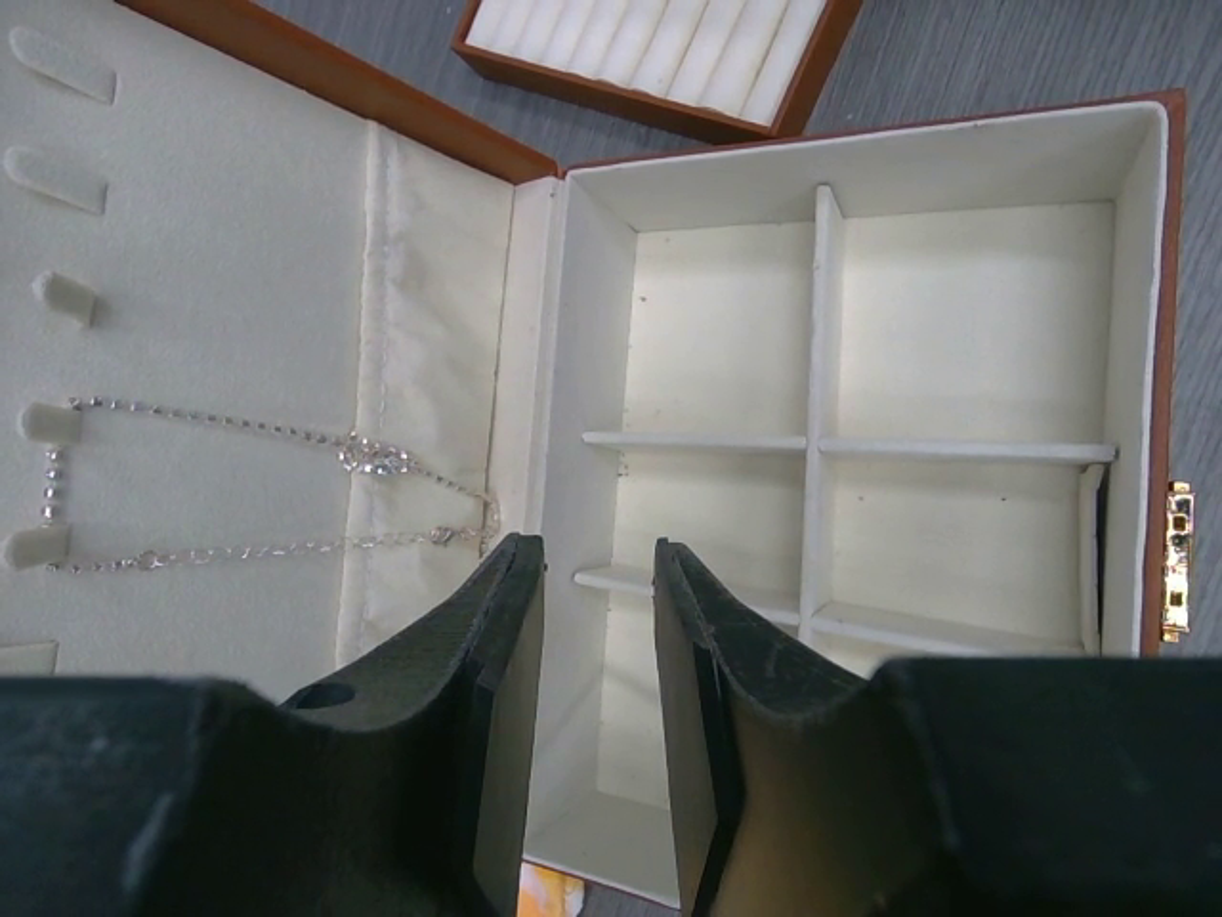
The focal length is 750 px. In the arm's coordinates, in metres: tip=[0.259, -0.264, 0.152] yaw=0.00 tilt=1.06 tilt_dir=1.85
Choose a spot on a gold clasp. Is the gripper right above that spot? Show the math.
Gold clasp: at (1180, 501)
Going straight down, the gripper lands at: (760, 553)
Offset right in the picture ≈ 0.114 m
Offset up in the picture ≈ 0.011 m
Picture right, in the arm's axes = (cos(yaw), sin(yaw)) = (cos(0.00), sin(0.00)) = (1.000, 0.000)
Picture up, in the arm's axes = (-sin(yaw), cos(yaw)) = (0.000, 1.000)
Move = offset right * picture right + offset up * picture up = 0.114 * (1.000, 0.000) + 0.011 * (0.000, 1.000) = (0.114, 0.011) m
Goal = tip + move = (0.259, -0.264) + (0.114, 0.011) = (0.373, -0.253) m
Length of the move = sqrt(0.114^2 + 0.011^2) = 0.115 m
Lined up (within 0.02 m)? 0.115 >= 0.02, so no
